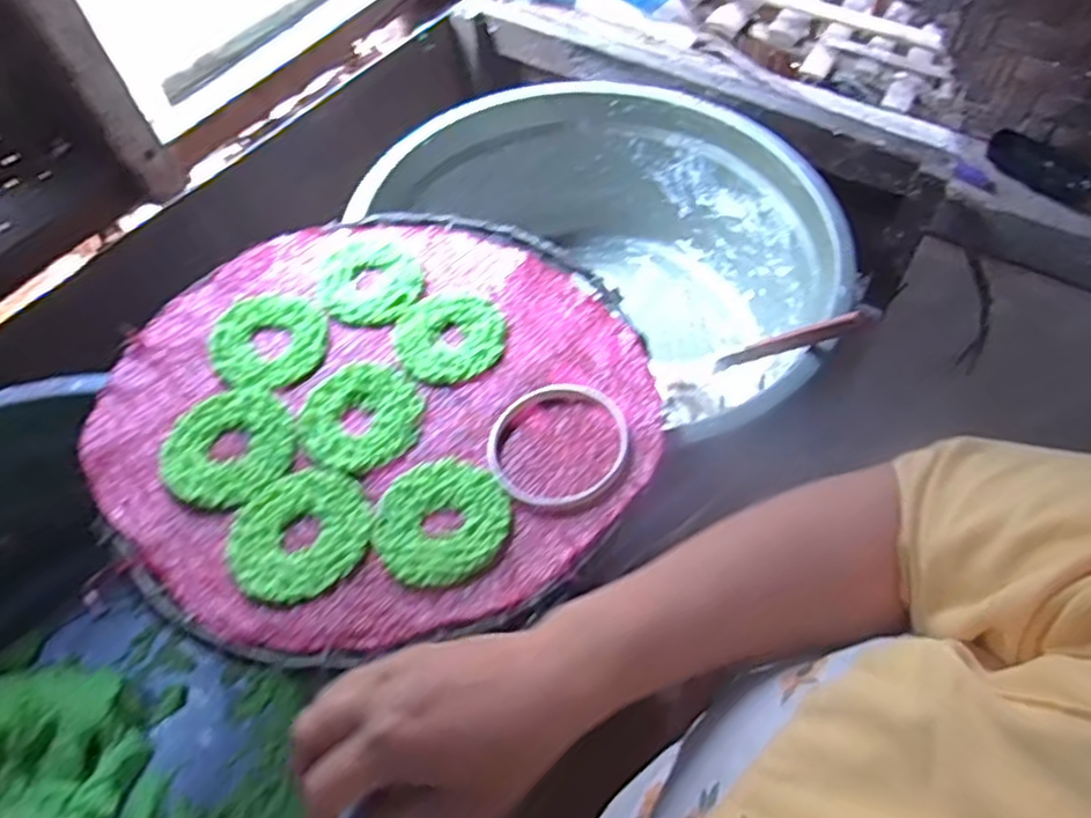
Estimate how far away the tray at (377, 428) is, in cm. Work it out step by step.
Opposite edges: (78, 443), (664, 443)
True size ≈ 40.0 cm
Size in pixels = 664 - 78 = 586 px
Focal length ≈ 760 px
Distance from the camera = focal length × true size / size in pixels = 760 × 40.0 / 586 = 51.9 cm
